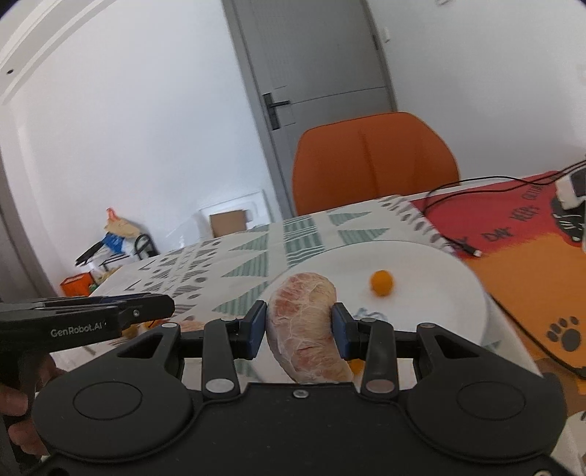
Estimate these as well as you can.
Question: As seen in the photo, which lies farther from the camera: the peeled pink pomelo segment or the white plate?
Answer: white plate

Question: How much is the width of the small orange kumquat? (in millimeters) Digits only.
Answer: 25

